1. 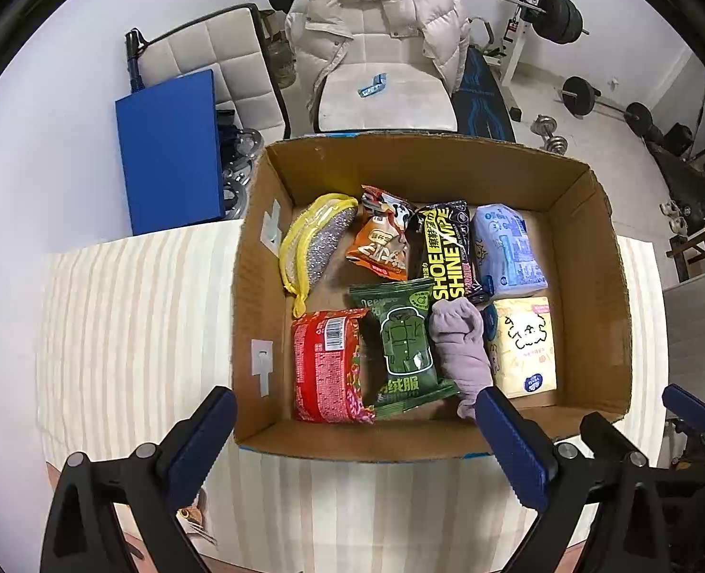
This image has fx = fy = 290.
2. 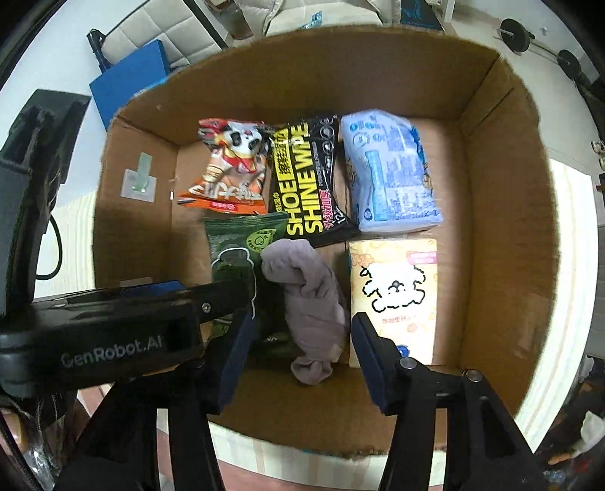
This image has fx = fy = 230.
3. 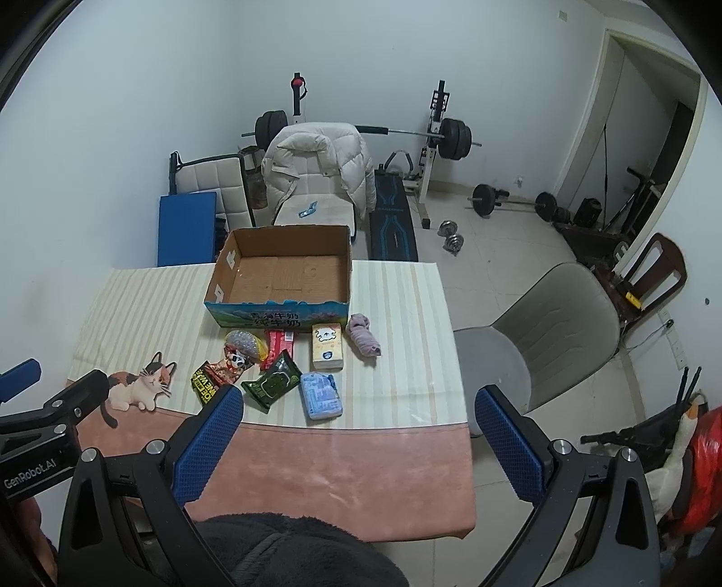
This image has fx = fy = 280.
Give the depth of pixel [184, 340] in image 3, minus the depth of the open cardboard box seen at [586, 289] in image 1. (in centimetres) 40.1 cm
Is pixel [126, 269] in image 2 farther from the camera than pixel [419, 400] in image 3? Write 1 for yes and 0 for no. 0
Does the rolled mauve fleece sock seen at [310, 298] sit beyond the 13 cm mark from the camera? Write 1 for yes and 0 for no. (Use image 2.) 1
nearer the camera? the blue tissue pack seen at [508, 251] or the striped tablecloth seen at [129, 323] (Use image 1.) the blue tissue pack
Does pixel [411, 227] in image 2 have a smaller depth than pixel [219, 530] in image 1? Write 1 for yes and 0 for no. 1
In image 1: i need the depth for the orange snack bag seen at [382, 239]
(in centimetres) 26.5 cm
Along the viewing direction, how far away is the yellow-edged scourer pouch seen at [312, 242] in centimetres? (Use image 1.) 28.3 cm
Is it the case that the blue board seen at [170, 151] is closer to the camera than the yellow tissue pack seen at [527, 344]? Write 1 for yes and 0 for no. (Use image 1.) 0
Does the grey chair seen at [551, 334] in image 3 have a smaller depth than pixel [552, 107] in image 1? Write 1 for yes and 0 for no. 1
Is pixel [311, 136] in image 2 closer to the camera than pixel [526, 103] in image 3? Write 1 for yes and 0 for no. 1
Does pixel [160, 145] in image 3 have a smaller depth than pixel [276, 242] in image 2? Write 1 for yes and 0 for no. 0
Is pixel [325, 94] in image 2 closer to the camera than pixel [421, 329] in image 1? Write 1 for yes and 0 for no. 1
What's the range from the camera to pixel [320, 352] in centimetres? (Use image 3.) 60.4 cm
